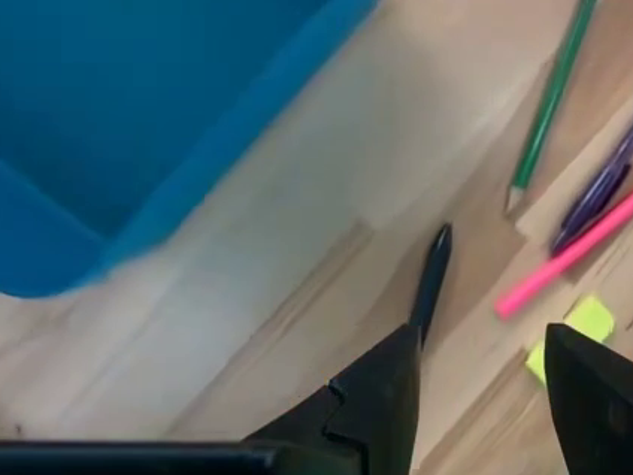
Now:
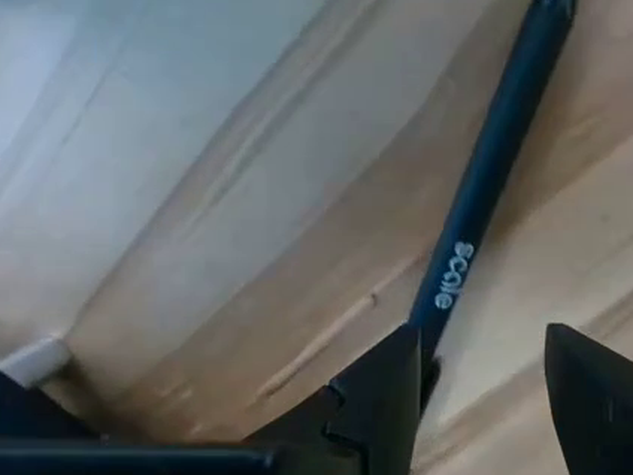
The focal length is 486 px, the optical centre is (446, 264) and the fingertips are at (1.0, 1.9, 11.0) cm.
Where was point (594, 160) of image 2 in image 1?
[468, 311]
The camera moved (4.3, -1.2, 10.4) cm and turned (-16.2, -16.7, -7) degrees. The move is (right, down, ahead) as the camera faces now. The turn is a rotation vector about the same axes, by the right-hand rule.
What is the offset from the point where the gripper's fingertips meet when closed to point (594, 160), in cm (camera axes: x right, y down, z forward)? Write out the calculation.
Match in image 1: (468, 311)
Lens distortion: small
Corrected for the turn = (468, 311) rotated by (16.2, 16.7, 7) degrees = (620, 182)
Shift in x = 620 - 594 = 26 px
Pixels from centre = 620 - 446 = 174 px
Depth = (focal length * move right - pixels from centre * move ahead) / shift = (486 * 4.3 - 174 * 10.4) / 26 = (2089.8 - 1809.6) / 26 = 280.2 / 26 = 10.8 cm
Right of the camera = (x - centre x) * depth / focal length = (594 - 446) * 10.8 / 486 = 3.3 cm
Down from the camera = (y - centre y) * depth / focal length = (160 - 264) * 10.8 / 486 = -2.3 cm
Offset = (right, down, depth) - fingertips = (3.3, -2.3, 10.8) - (1.0, 1.9, 11.0) = (2.3, -4.2, -0.2) cm
Between the fingers? no
